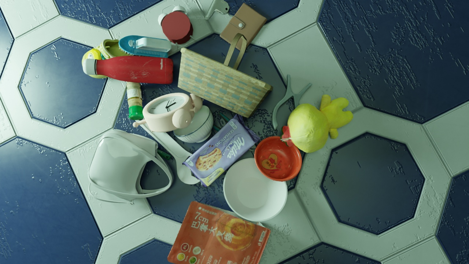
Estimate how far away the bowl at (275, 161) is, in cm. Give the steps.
Opposite edges: (254, 158), (301, 158)
Physical size across the view ≈ 12.8 cm
Size in pixels = 301 - 254 = 47 px
Focal length ≈ 340 px
Depth = focal length · physical size / size in pixels = 340 · 12.8 / 47 = 92.6 cm
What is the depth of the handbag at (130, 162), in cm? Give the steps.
Opposite edges: (88, 174), (172, 174)
Physical size across the view ≈ 23.4 cm
Size in pixels = 172 - 88 = 84 px
Depth = focal length · physical size / size in pixels = 340 · 23.4 / 84 = 94.7 cm
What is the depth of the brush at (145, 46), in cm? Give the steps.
Opposite edges: (118, 43), (171, 48)
Physical size across the view ≈ 14.7 cm
Size in pixels = √((171 - 118)² + (48 - 43)²) = 53 px
Depth = focal length · physical size / size in pixels = 340 · 14.7 / 53 = 94.3 cm
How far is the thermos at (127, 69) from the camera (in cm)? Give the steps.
Opposite edges: (82, 65), (173, 71)
Physical size across the view ≈ 25.2 cm
Size in pixels = √((173 - 82)² + (71 - 65)²) = 91 px
Depth = focal length · physical size / size in pixels = 340 · 25.2 / 91 = 94.2 cm
